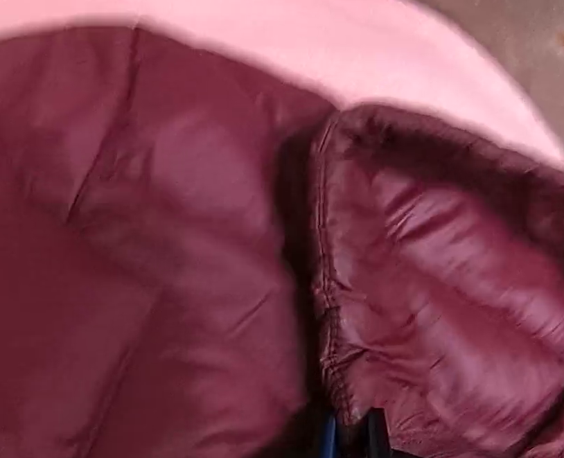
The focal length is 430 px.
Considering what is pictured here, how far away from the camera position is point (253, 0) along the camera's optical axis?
20.3cm

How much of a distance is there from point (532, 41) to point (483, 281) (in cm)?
21.5

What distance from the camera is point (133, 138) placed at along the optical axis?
0.120m

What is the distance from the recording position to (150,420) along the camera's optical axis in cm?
9.0

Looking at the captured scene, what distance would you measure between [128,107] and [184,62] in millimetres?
30

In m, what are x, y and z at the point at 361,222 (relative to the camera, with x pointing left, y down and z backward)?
(-0.027, -0.003, -0.147)

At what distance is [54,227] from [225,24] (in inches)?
5.11

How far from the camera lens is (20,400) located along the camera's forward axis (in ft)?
0.252

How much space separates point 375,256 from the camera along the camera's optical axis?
5.71 inches

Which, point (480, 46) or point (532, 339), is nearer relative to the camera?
point (532, 339)

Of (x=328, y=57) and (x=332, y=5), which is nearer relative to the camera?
(x=328, y=57)

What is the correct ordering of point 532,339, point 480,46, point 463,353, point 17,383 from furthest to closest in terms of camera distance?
point 480,46, point 532,339, point 463,353, point 17,383

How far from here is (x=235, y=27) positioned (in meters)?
0.188

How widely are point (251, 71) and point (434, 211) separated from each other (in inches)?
3.74

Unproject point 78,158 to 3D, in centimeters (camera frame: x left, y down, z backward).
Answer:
(5.7, -2.2, -11.0)

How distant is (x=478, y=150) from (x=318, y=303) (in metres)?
0.104

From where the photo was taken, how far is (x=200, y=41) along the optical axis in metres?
0.174

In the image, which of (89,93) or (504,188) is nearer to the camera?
(89,93)

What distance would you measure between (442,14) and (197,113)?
242 mm

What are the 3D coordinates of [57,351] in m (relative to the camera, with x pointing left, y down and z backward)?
(0.053, 0.025, -0.086)

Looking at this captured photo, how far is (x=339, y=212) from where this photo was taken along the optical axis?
13.8 cm

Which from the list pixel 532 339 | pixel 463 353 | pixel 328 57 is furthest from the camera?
pixel 328 57

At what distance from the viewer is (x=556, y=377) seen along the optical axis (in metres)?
0.169
